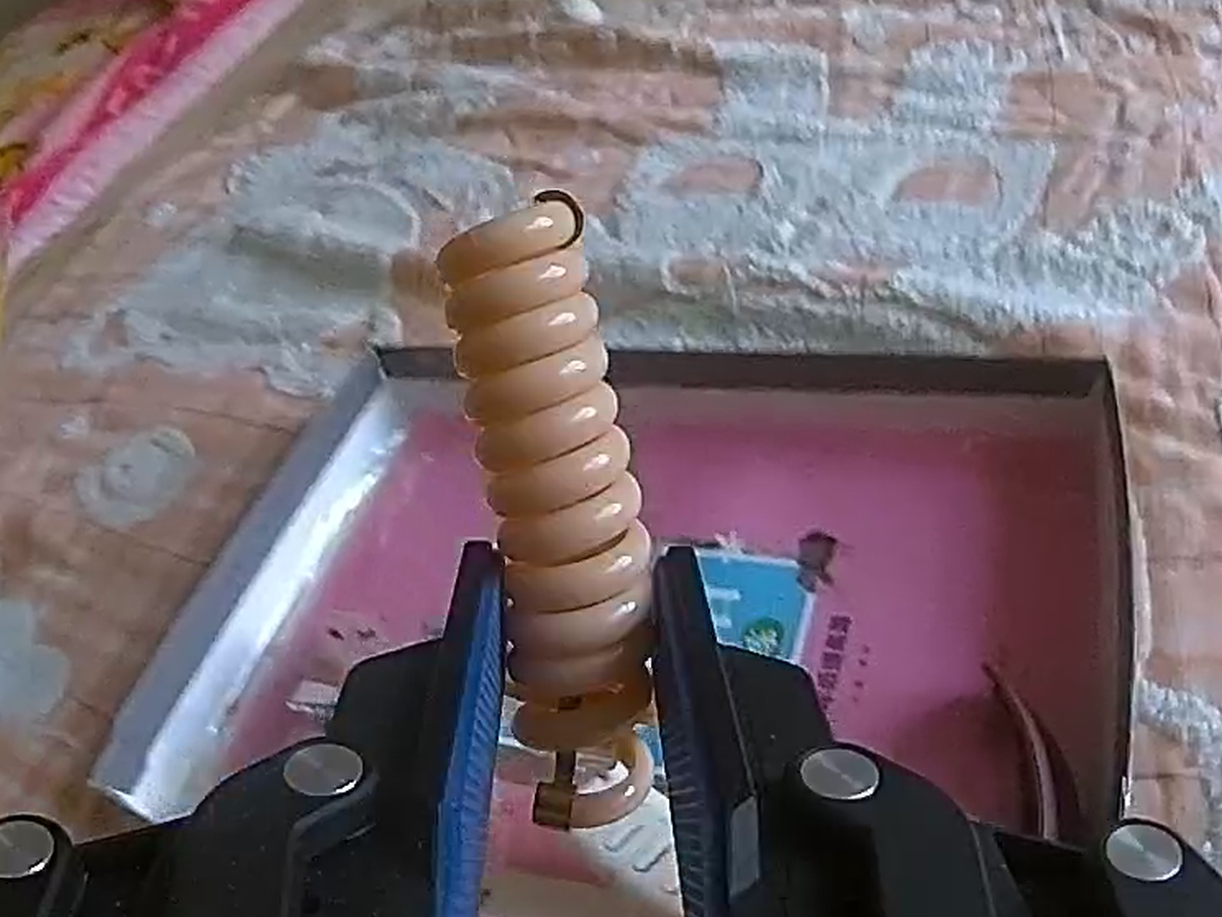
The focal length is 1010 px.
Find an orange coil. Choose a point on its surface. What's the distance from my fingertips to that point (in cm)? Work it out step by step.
Where the fingertips would meet: pixel (586, 605), depth ≈ 12.9 cm
Orange coil: pixel (563, 491), depth ≈ 11.2 cm
Forward = object depth − fingertip depth = 11.2 − 12.9 = -1.7 cm
Right of the fingertips ≈ -0.3 cm
Down from the fingertips ≈ -1.8 cm
Distance = √(forward² + right² + down²) = √((-1.7)² + (-0.3)² + (-1.8)²) = 2.5 cm
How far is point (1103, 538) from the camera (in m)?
0.288
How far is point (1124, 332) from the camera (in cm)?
36.7
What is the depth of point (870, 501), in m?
0.343
